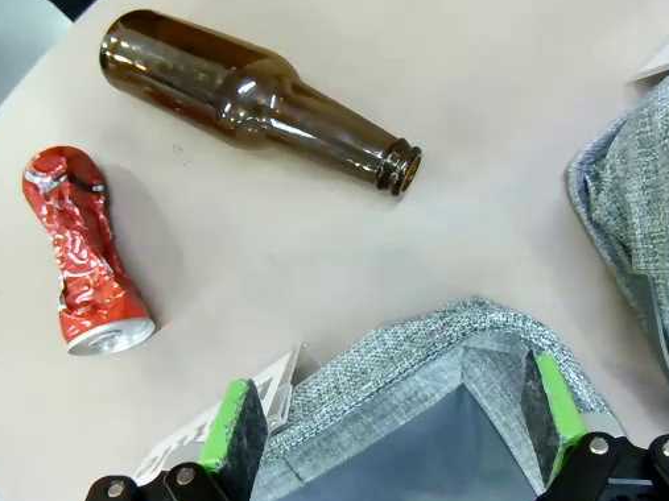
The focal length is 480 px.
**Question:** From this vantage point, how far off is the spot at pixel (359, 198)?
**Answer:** Somewhere near 25.1 cm.

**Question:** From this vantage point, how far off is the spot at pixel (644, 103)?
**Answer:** Somewhere near 17.3 cm.

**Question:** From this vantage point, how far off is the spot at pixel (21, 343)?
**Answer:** Somewhere near 29.5 cm.

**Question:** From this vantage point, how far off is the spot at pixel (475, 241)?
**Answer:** Somewhere near 23.6 cm.

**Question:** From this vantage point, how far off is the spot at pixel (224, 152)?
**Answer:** Somewhere near 27.1 cm.

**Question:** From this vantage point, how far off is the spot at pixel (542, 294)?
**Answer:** Somewhere near 22.5 cm.

